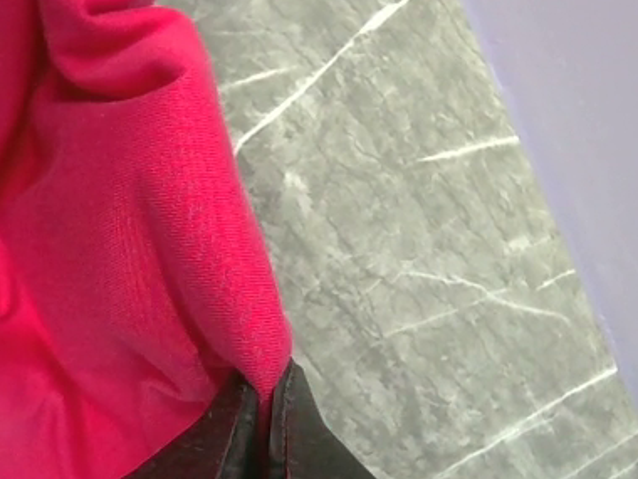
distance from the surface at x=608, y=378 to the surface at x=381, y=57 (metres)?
About 0.226 m apart.
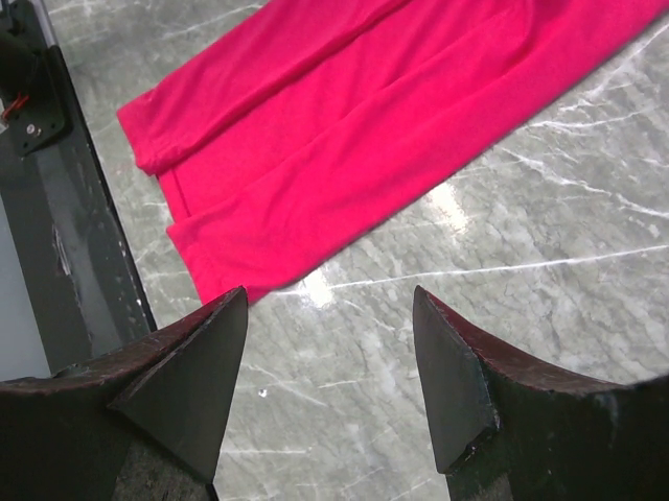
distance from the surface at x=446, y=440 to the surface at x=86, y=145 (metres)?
About 0.470 m apart.
